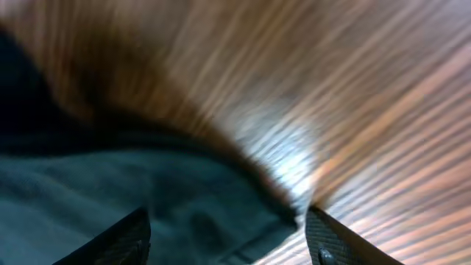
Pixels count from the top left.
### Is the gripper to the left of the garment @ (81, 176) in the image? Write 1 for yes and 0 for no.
0

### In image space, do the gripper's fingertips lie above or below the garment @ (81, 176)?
below

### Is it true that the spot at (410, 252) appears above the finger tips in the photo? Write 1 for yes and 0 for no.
0

